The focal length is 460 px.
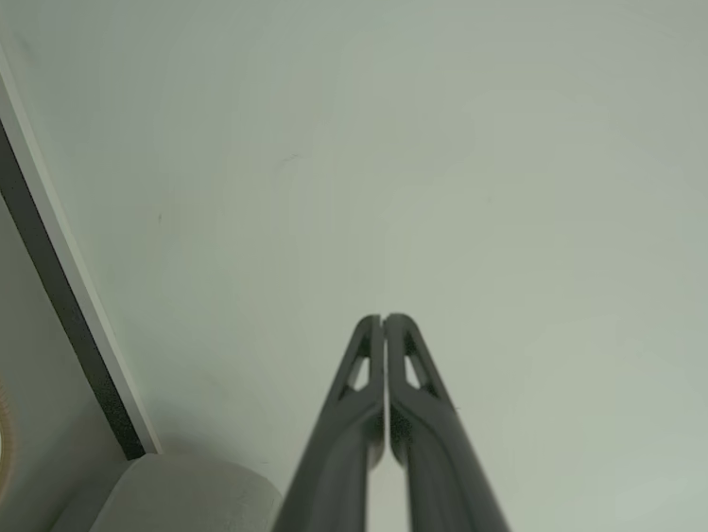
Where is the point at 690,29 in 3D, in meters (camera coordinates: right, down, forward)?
(0.346, -0.243, 0.460)

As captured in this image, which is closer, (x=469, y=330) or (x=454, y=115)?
(x=454, y=115)

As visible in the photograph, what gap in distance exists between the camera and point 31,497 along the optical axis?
2.096ft

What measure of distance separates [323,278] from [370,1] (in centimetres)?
33.4

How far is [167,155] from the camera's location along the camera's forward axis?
1.881 feet

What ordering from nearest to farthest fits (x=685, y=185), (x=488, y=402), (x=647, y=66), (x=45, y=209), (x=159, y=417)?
1. (x=647, y=66)
2. (x=685, y=185)
3. (x=45, y=209)
4. (x=488, y=402)
5. (x=159, y=417)

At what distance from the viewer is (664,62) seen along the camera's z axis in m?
0.476

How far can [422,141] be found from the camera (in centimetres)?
54.0

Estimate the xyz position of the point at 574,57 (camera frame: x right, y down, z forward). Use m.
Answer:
(0.233, -0.220, 0.484)

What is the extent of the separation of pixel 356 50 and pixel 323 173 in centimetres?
14.1

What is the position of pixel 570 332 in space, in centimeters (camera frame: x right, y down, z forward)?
(31.6, 9.7, 65.3)

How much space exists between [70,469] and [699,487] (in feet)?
3.562

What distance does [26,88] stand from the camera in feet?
1.796

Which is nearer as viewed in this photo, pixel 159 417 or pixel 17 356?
pixel 17 356

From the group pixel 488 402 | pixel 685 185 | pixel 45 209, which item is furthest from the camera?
pixel 488 402

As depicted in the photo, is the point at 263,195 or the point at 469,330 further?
the point at 469,330

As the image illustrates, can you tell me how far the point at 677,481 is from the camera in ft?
2.551

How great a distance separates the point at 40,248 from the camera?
0.646 meters

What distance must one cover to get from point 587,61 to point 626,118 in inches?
3.19

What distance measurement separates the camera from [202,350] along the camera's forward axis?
72.4 cm

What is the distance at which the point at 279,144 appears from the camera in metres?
0.556

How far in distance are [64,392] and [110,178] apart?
35.6 centimetres

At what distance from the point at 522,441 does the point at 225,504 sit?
1.610 feet
